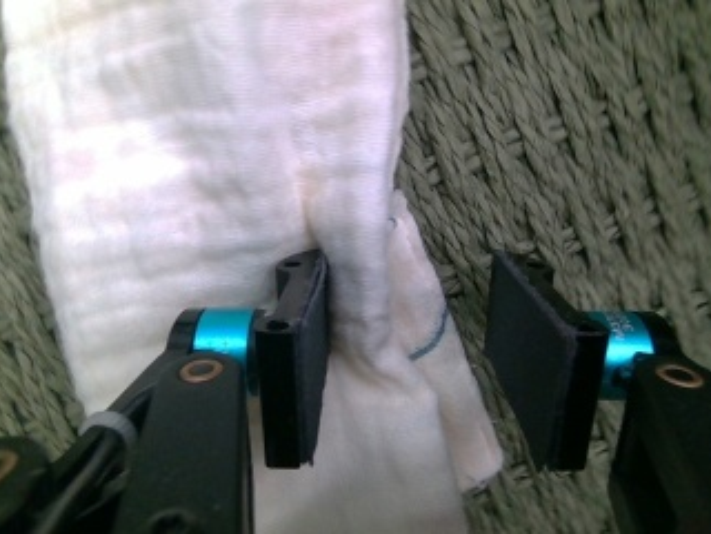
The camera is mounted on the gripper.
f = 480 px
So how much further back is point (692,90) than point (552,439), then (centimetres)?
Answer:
3.5 cm
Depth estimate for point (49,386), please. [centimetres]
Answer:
11.6 cm
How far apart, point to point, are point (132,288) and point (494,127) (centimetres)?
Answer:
8.4 cm
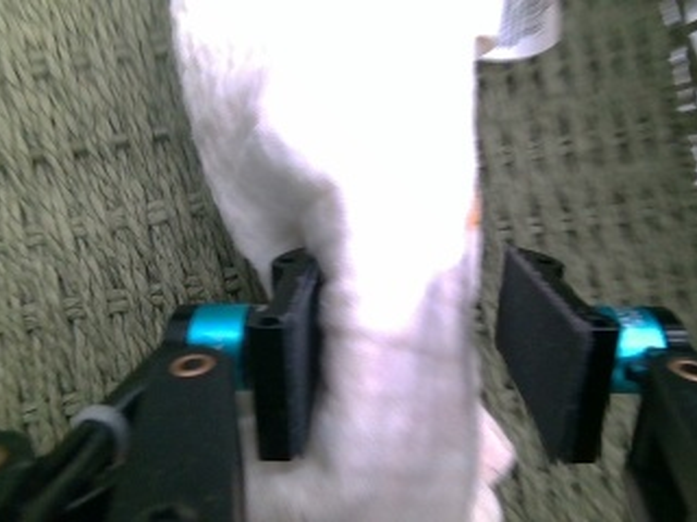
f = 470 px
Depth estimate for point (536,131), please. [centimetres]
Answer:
14.7 cm
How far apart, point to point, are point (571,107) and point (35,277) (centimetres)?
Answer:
16.5 cm
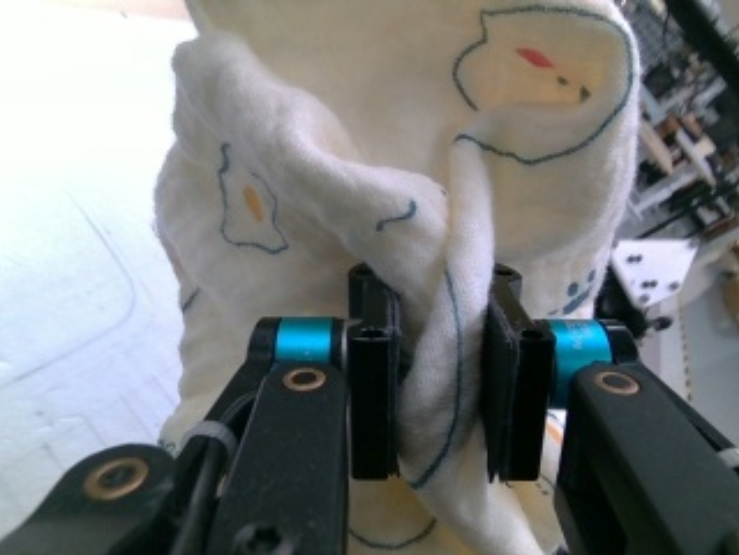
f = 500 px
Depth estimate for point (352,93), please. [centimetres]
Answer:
12.1 cm
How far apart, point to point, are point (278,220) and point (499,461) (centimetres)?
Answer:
6.8 cm
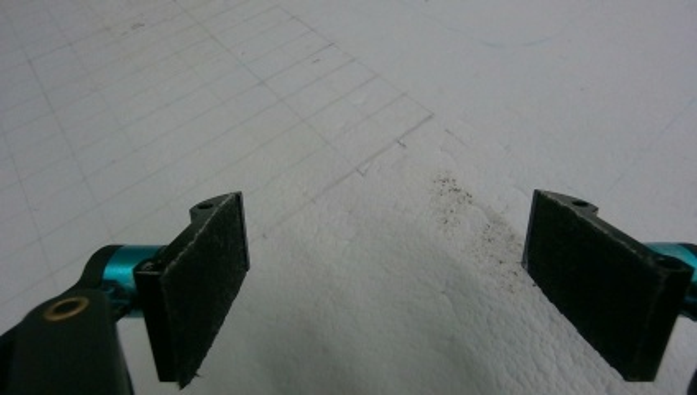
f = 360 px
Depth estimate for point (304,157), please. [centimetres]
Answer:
15.9 cm
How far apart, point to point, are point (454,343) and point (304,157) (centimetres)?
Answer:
9.5 cm
